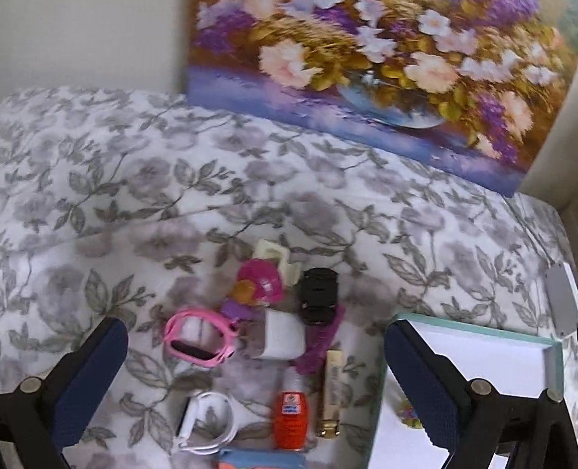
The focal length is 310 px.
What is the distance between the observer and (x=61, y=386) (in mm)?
57

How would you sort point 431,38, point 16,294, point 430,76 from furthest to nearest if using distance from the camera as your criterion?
point 430,76, point 431,38, point 16,294

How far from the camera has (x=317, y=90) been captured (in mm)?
403

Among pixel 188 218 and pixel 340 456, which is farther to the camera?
pixel 188 218

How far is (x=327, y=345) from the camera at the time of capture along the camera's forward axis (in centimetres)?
25.4

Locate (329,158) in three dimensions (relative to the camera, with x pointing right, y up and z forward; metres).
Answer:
(0.058, 0.104, 0.416)

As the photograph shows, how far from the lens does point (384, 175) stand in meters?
0.42

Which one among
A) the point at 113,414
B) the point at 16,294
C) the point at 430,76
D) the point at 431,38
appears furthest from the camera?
the point at 430,76

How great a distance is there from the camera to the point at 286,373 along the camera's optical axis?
258mm

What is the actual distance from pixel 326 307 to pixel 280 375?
0.07 meters

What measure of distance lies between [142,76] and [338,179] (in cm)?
38.9

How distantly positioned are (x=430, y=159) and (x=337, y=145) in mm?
155

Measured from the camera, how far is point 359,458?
0.724 ft

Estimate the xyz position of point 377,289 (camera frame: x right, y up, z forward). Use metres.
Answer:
(0.094, -0.057, 0.313)

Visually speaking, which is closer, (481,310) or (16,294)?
(16,294)

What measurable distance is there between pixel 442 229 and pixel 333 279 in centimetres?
19.2

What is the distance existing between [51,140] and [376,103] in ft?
1.65

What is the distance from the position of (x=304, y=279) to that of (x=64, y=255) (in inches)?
10.18

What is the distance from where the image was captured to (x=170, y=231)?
30.8cm

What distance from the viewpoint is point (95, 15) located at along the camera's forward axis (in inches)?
14.32

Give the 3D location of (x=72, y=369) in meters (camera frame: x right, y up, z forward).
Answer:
(-0.059, -0.039, 0.065)

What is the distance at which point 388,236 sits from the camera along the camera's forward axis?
35.8 cm
